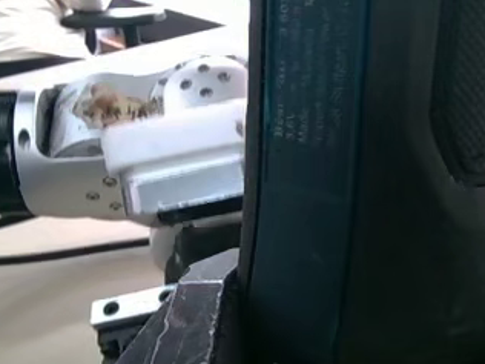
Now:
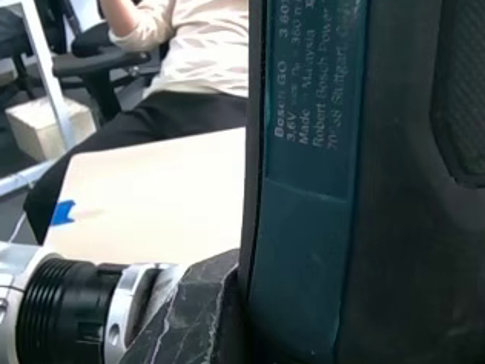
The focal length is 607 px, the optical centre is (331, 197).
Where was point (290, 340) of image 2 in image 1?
on the gripper
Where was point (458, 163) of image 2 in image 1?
on the gripper
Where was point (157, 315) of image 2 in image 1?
on the gripper
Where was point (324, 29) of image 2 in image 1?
on the gripper
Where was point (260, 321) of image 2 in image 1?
on the gripper
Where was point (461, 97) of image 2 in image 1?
on the gripper
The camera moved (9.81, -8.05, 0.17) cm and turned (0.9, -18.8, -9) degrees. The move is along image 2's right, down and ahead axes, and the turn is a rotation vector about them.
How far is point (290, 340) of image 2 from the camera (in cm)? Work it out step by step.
In image 1: it moves with the camera, so can't triangulate
Estimated depth ≈ 7.2 cm
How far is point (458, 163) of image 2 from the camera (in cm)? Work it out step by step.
In image 1: it moves with the camera, so can't triangulate
Estimated depth ≈ 6.4 cm
